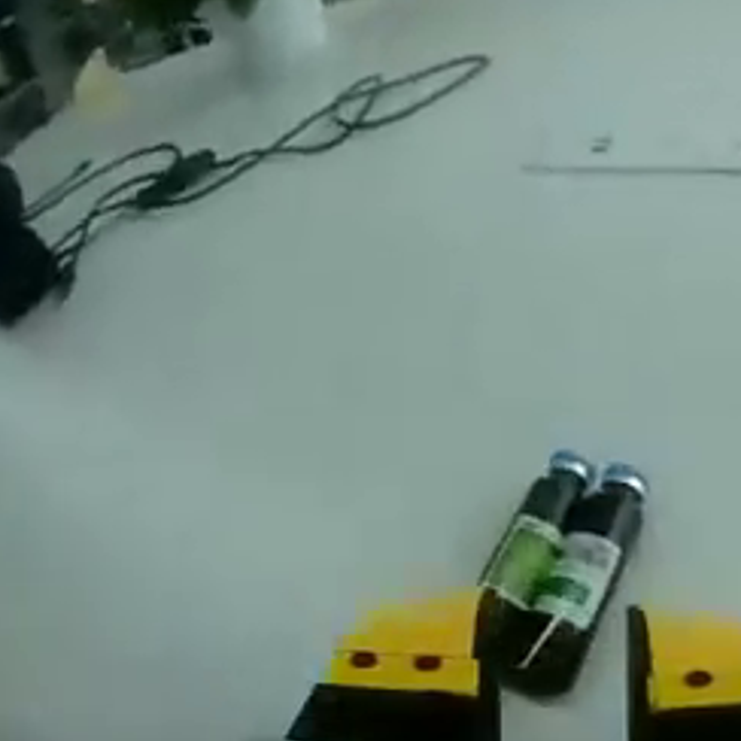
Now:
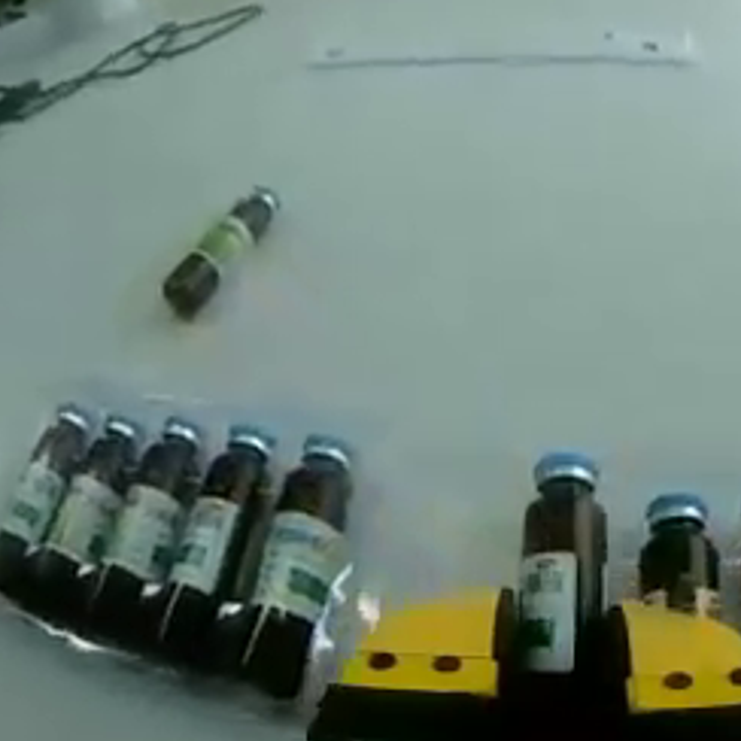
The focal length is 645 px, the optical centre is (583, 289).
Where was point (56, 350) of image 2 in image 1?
[268, 615]
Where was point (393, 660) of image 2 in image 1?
on the gripper
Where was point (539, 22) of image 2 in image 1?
out of view
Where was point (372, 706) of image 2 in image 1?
on the gripper
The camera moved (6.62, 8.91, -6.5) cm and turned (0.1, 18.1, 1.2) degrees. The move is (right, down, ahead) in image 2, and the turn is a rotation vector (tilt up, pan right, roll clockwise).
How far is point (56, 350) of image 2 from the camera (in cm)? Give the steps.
Match in image 1: (268, 615)
Lens distortion: too large to triangulate
Estimated depth ≈ 20.4 cm
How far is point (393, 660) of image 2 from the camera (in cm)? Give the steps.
Match in image 1: it moves with the camera, so can't triangulate
Estimated depth ≈ 7.8 cm
